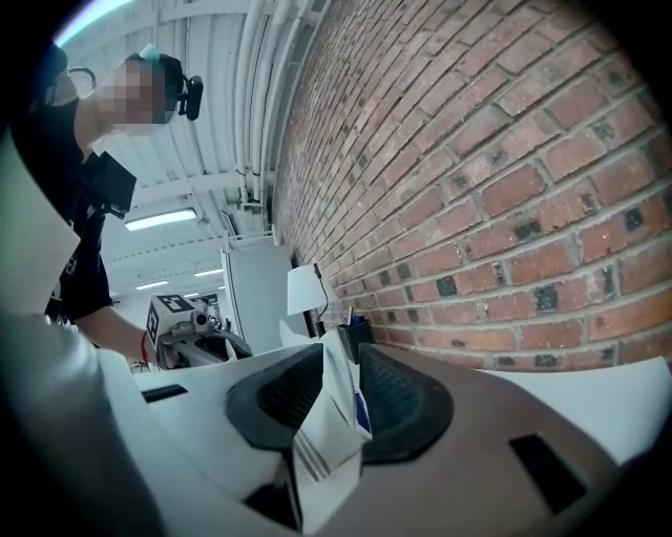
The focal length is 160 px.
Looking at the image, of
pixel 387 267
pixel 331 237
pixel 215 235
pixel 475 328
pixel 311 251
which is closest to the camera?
pixel 475 328

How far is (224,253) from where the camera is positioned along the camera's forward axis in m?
1.120

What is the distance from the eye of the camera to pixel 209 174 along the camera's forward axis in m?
1.666

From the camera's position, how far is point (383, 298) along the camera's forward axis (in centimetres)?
47.8

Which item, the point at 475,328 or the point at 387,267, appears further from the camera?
the point at 387,267

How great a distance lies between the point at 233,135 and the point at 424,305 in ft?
7.749

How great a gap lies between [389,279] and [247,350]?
38.4cm

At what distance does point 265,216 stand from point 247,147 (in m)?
1.402

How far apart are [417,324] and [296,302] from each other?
1.388 feet

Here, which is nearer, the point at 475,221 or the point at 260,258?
the point at 475,221

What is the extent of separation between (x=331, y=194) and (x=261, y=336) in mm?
1088

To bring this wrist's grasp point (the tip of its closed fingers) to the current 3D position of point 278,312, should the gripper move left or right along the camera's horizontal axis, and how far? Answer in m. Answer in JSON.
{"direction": "left", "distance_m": 0.455}

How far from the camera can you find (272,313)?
116.7 centimetres

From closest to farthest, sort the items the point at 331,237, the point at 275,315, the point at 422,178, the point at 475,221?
the point at 475,221
the point at 422,178
the point at 331,237
the point at 275,315

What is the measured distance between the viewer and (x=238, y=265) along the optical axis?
1147mm

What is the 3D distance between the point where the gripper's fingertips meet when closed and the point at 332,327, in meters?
0.892

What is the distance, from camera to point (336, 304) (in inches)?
31.95

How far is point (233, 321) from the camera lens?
3.364ft

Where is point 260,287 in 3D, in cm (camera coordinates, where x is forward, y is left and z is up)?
(118.1, 60.3, -15.8)

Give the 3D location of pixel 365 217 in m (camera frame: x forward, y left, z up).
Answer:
(0.484, -0.092, 0.160)

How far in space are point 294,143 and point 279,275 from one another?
1055mm

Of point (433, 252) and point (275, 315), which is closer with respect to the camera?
point (433, 252)

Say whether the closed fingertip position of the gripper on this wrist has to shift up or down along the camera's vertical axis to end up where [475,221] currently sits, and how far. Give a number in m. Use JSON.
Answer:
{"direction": "up", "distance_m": 0.134}

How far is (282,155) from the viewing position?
1.370 meters

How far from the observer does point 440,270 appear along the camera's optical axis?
0.299 meters

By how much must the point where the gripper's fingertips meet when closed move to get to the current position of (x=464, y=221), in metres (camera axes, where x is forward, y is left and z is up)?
(0.130, -0.239, 0.137)

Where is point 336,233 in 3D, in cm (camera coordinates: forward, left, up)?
(67.4, 0.2, 15.0)
